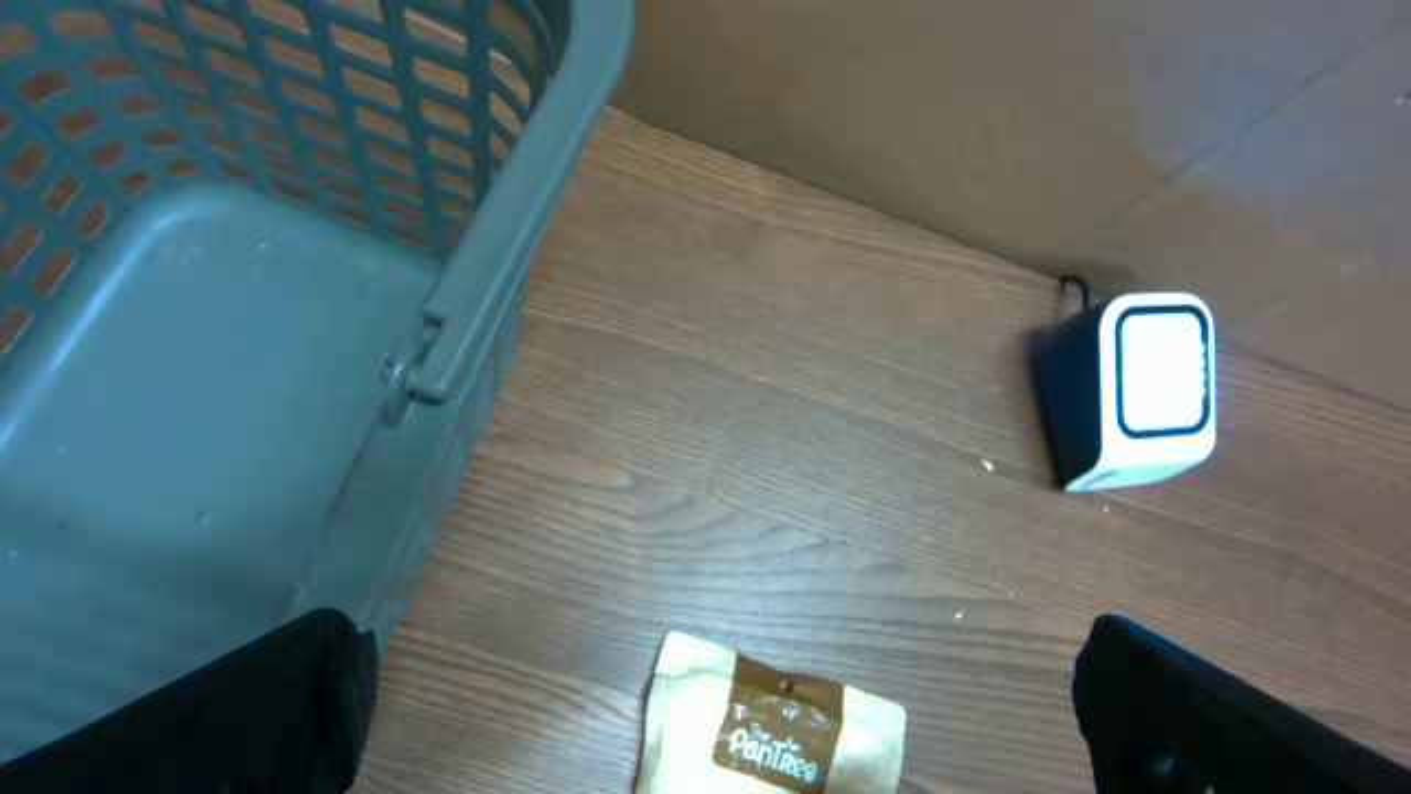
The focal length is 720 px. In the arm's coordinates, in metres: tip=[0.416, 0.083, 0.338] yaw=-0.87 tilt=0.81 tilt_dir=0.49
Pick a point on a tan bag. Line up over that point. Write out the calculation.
Tan bag: pixel (757, 728)
Spot straight below the gripper: (578, 644)
Offset right in the image ≈ 0.105 m
Offset up in the image ≈ -0.045 m
Image right, in the arm's axes = (cos(yaw), sin(yaw)) = (cos(-0.87), sin(-0.87)) = (0.645, -0.764)
Image up, in the arm's axes = (-sin(yaw), cos(yaw)) = (0.764, 0.645)
Move = offset right × image right + offset up × image up = 0.105 × (0.645, -0.764) + (-0.045) × (0.764, 0.645) = (0.033, -0.109) m
New position = tip + move = (0.416, 0.083) + (0.033, -0.109) = (0.449, -0.026) m
Length of the move = √(0.033² + (-0.109)²) = 0.114 m
Lined up to begin with (within 0.02 m)? 0.114 ≥ 0.02, so no
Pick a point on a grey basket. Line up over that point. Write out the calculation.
Grey basket: pixel (287, 164)
Spot straight below the gripper: (578, 644)
Offset right in the image ≈ -0.180 m
Offset up in the image ≈ 0.250 m
Image right, in the arm's axes = (cos(yaw), sin(yaw)) = (cos(-0.87), sin(-0.87)) = (0.645, -0.764)
Image up, in the arm's axes = (-sin(yaw), cos(yaw)) = (0.764, 0.645)
Move = offset right × image right + offset up × image up = -0.180 × (0.645, -0.764) + 0.250 × (0.764, 0.645) = (0.075, 0.299) m
New position = tip + move = (0.416, 0.083) + (0.075, 0.299) = (0.491, 0.382) m
Length of the move = √(0.075² + 0.299²) = 0.308 m
Lined up to begin with (within 0.02 m)? 0.308 ≥ 0.02, so no
